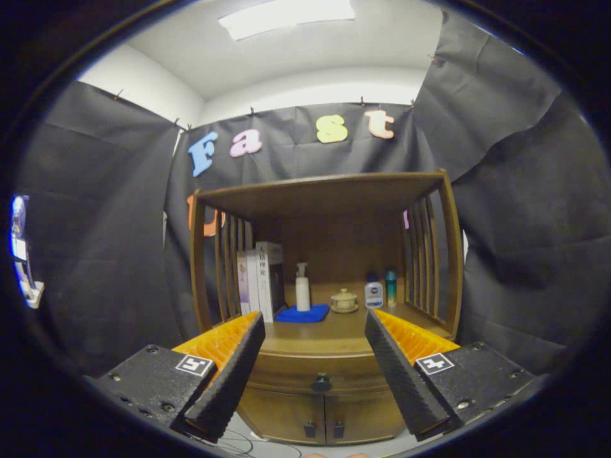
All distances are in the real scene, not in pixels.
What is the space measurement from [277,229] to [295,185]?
0.360 metres

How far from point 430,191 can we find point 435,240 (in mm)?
138

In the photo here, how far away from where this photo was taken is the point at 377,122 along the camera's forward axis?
1053 mm

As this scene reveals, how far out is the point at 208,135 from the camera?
1.160 m

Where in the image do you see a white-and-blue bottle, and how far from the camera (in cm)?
(374,295), 60.6 cm

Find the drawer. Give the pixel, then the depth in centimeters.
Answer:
[319,371], 30.5 centimeters

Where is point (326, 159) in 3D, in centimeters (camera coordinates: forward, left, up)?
(104.9, -10.8, 43.3)

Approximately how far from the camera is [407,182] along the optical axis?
0.385 m

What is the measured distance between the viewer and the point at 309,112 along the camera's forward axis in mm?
1130

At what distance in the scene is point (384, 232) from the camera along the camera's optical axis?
66.8 centimetres

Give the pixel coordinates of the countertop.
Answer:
[319,337]

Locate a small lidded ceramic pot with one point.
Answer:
(345, 301)

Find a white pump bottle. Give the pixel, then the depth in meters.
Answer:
[302, 287], 0.638 meters

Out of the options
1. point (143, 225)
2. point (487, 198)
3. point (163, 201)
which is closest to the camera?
point (487, 198)

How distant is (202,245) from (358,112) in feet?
4.125

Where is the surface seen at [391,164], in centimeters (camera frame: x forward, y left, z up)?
(100.8, -46.6, 41.2)

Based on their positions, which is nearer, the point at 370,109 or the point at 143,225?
the point at 143,225

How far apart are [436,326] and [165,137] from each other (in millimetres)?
1735

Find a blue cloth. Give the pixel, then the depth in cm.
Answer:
[302, 314], 56.0 cm

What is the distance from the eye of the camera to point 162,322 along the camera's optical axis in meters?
0.860

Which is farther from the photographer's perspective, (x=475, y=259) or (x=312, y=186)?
(x=475, y=259)

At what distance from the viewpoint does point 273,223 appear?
738 millimetres

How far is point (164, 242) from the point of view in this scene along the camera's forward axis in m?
1.030
